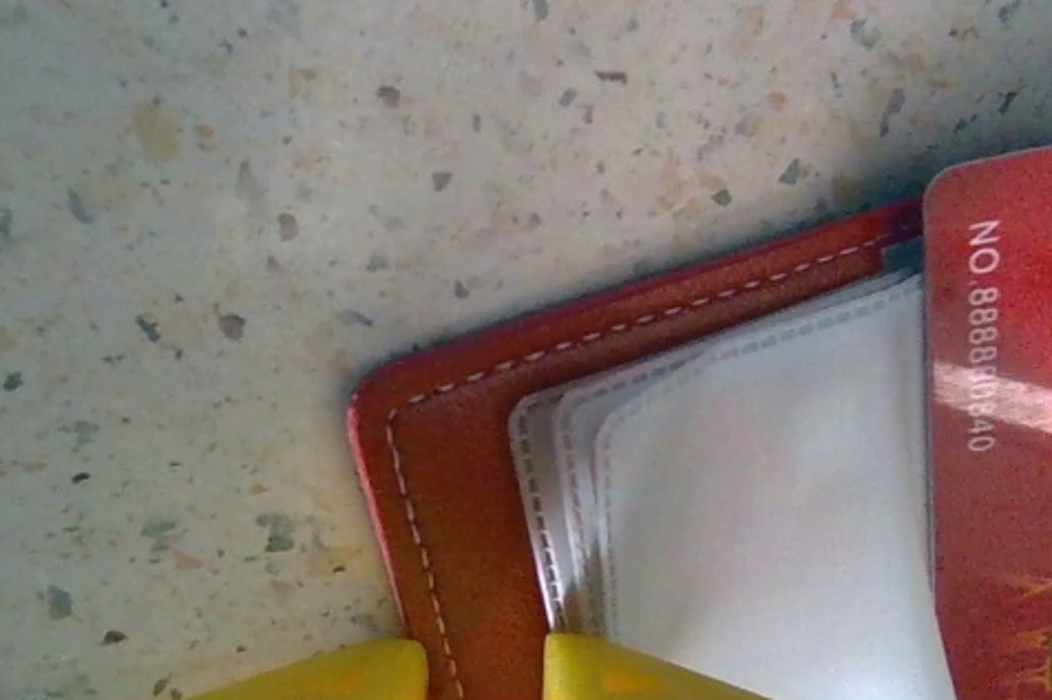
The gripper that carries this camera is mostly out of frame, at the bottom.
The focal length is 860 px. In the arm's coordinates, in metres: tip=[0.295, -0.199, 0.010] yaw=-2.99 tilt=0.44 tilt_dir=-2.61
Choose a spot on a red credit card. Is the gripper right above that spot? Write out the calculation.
Red credit card: at (1048, 241)
Going straight down, the gripper lands at: (477, 676)
Offset right in the image: about 0.054 m
Offset up in the image: about 0.046 m
Image right, in the arm's axes = (cos(yaw), sin(yaw)) = (cos(-2.99), sin(-2.99)) = (-0.989, -0.151)
Image up, in the arm's axes = (-sin(yaw), cos(yaw)) = (0.151, -0.989)
Move = offset right * image right + offset up * image up = 0.054 * (-0.989, -0.151) + 0.046 * (0.151, -0.989) = (-0.046, -0.054) m
Goal = tip + move = (0.295, -0.199) + (-0.046, -0.054) = (0.249, -0.253) m
Length of the move = sqrt((-0.046)^2 + (-0.054)^2) = 0.071 m
Lined up (within 0.02 m)? 0.071 >= 0.02, so no
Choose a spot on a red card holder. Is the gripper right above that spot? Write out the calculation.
Red card holder: at (429, 416)
Going straight down, the gripper lands at: (477, 676)
Offset right in the image: about -0.005 m
Offset up in the image: about 0.032 m
Image right, in the arm's axes = (cos(yaw), sin(yaw)) = (cos(-2.99), sin(-2.99)) = (-0.989, -0.151)
Image up, in the arm's axes = (-sin(yaw), cos(yaw)) = (0.151, -0.989)
Move = offset right * image right + offset up * image up = -0.005 * (-0.989, -0.151) + 0.032 * (0.151, -0.989) = (0.010, -0.031) m
Goal = tip + move = (0.295, -0.199) + (0.010, -0.031) = (0.305, -0.230) m
Length of the move = sqrt(0.010^2 + (-0.031)^2) = 0.033 m
Lined up (within 0.02 m)? 0.033 >= 0.02, so no
